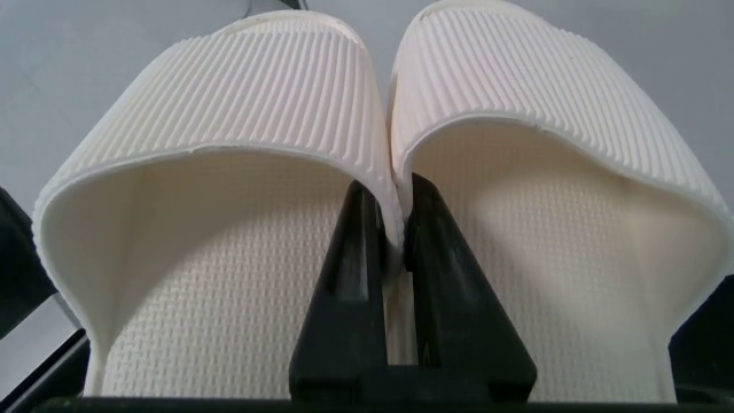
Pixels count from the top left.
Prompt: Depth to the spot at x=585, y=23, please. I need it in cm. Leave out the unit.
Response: 35.0

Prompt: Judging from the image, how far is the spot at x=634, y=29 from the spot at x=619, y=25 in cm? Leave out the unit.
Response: 1.3

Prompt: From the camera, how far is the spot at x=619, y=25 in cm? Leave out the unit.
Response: 34.4

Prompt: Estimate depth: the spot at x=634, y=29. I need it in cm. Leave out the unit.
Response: 34.1

